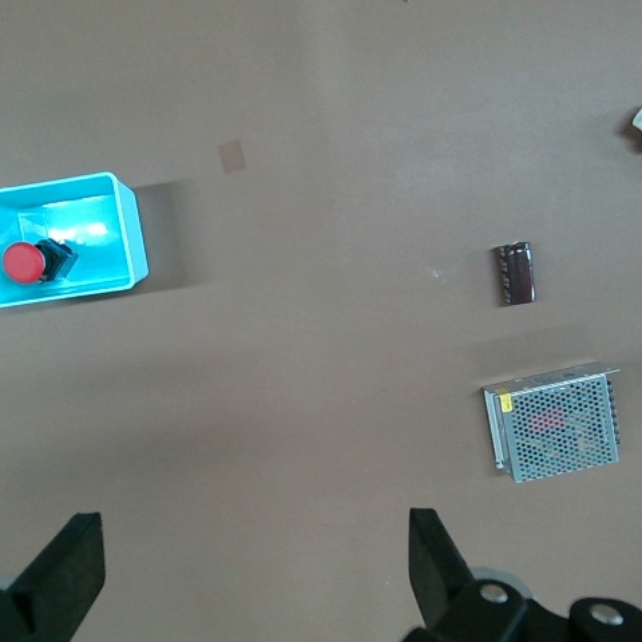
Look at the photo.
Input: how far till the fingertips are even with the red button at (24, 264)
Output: Roughly 0.32 metres.
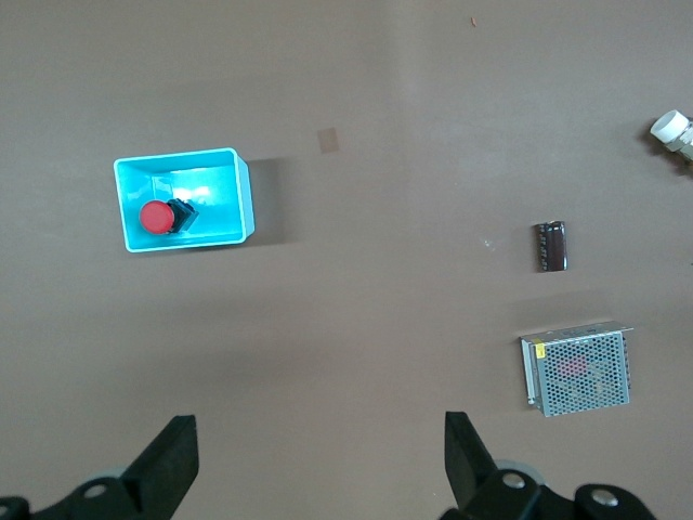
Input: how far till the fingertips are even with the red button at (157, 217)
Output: Roughly 0.32 metres.
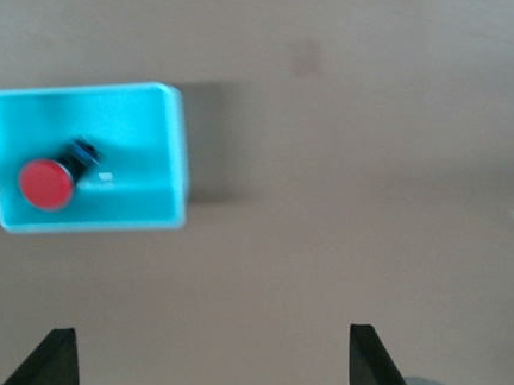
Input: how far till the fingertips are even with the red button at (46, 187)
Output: Roughly 0.18 metres.
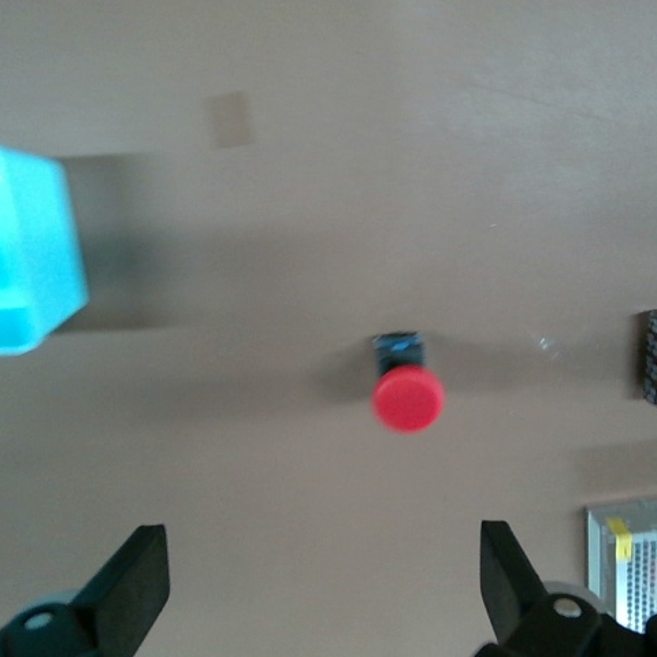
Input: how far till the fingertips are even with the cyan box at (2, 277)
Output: Roughly 0.18 metres.
